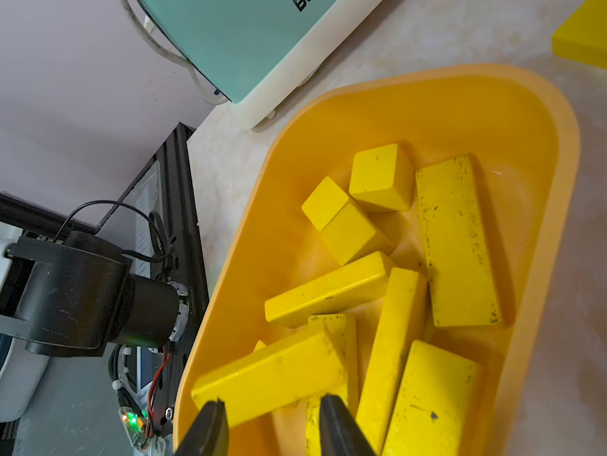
Relative to the gripper's fingertips, the yellow building blocks is positioned 9.9 centimetres right, 1.0 centimetres up and 9.1 centimetres forward.
